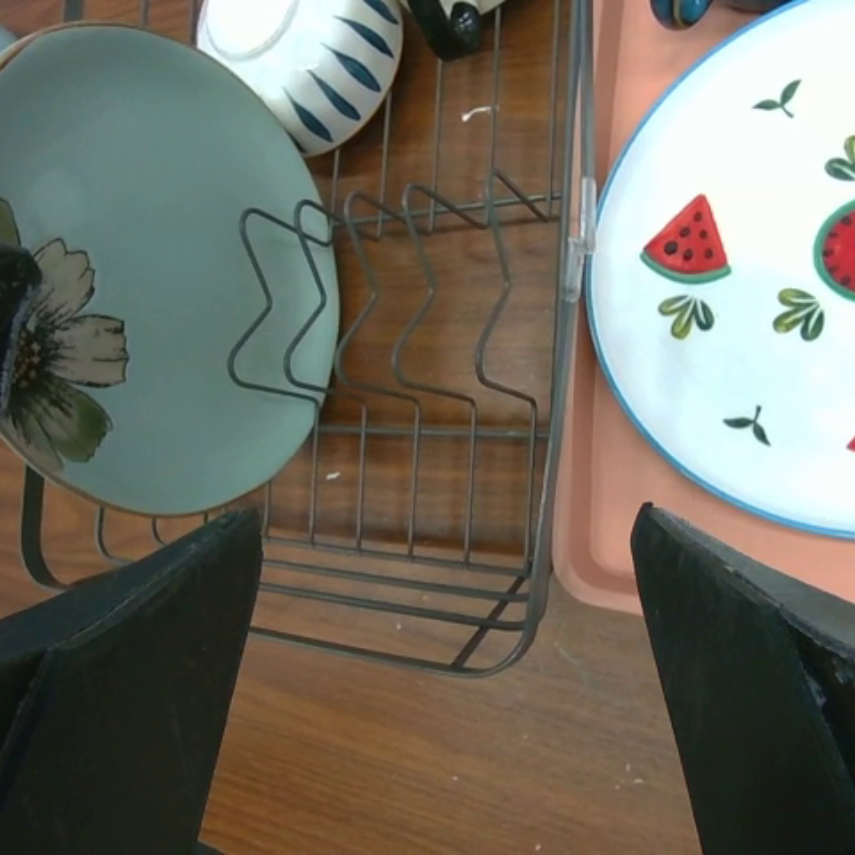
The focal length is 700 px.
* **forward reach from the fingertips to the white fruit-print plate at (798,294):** 5.2 inches
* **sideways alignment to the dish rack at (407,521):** left by 0.8 inches
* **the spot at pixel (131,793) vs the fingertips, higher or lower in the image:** lower
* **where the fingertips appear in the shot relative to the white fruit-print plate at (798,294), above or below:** below
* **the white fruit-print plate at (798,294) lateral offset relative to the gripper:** right by 5.3 inches
